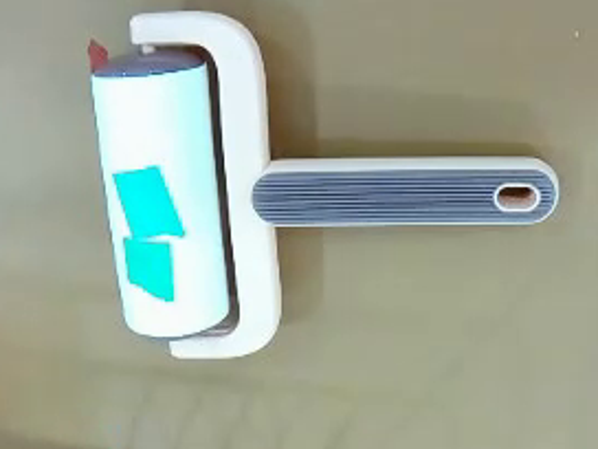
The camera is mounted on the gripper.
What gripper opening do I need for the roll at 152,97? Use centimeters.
4.2
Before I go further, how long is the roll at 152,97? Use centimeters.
10.9
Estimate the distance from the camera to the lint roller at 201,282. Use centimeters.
29.6
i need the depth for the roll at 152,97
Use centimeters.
26.3
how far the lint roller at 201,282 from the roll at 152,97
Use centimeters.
7.4
